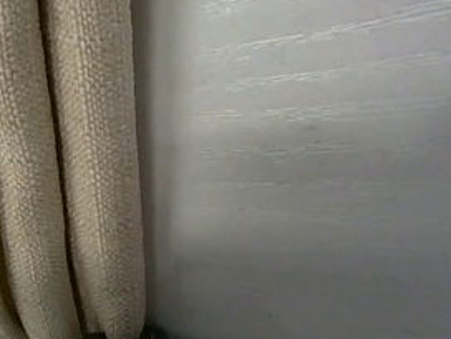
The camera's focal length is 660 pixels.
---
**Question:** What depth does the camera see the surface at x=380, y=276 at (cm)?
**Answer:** Somewhere near 10.3 centimeters.

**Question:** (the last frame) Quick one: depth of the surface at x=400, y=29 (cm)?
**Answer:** It's about 8.7 centimeters away.

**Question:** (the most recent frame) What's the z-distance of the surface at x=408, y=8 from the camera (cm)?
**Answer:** Approximately 8.6 centimeters.

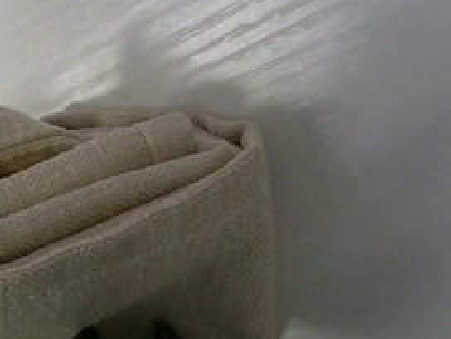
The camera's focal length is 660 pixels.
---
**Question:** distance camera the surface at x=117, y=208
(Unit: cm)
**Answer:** It's roughly 13.1 centimeters from the lens.

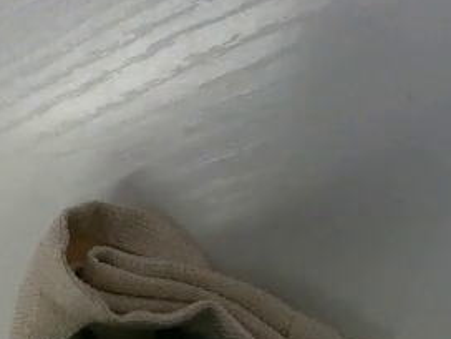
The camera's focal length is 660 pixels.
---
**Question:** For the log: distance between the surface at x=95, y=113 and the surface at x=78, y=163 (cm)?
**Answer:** roughly 1.3 centimeters

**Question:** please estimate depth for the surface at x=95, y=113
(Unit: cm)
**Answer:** About 14.5 centimeters from the camera.

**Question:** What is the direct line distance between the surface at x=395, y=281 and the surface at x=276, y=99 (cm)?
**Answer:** My estimate is 4.5 centimeters.

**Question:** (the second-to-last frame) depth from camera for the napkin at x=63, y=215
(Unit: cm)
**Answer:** 12.8 centimeters or so.

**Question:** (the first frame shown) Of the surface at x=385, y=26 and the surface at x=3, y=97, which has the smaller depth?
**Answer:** Should be the surface at x=385, y=26.

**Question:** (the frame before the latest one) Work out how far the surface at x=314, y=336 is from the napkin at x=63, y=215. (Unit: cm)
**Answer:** Looks like 6.3 centimeters.

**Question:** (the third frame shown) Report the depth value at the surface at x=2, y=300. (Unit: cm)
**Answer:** It's roughly 16.9 centimeters from the lens.

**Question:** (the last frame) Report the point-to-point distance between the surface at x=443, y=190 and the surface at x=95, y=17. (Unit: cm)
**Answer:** Roughly 7.7 centimeters.

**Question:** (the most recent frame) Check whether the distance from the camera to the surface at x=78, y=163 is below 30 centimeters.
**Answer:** Yes.

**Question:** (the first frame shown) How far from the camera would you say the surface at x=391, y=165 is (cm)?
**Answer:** Maybe 9.5 centimeters.

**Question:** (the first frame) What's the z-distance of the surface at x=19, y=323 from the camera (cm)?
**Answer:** Around 15.4 centimeters.

